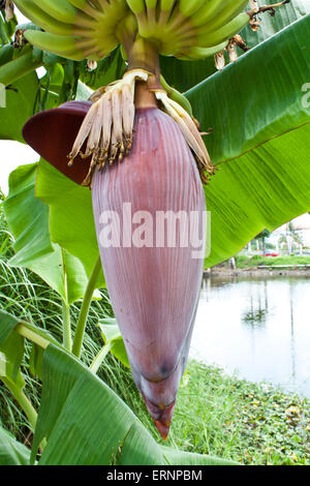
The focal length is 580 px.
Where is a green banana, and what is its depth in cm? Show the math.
Position in the image: (223, 31)
Opposite edges: (196, 44), (249, 18)
Apparent size = √((249 − 196)² + (44 − 18)²) = 59 px
Actual size ≈ 6.5 cm
Depth = focal length × actual size ÷ apparent size = 580 × 6.5 ÷ 59 = 63.9 cm
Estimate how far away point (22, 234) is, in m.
1.248
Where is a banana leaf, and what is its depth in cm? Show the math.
Position in the image: (94, 423)
Opposite edges: (42, 392), (230, 464)
Apparent size = √((230 − 42)² + (464 − 392)²) = 201 px
Actual size ≈ 30.2 cm
Depth = focal length × actual size ÷ apparent size = 580 × 30.2 ÷ 201 = 87.1 cm
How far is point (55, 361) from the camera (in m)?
0.916
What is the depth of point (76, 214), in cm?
107.2
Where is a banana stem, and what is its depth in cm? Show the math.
Position in the image: (86, 309)
Opposite edges: (74, 354), (99, 256)
Apparent size = √((99 − 74)² + (354 − 256)²) = 101 px
Actual size ≈ 19.6 cm
Depth = focal length × actual size ÷ apparent size = 580 × 19.6 ÷ 101 = 112.6 cm
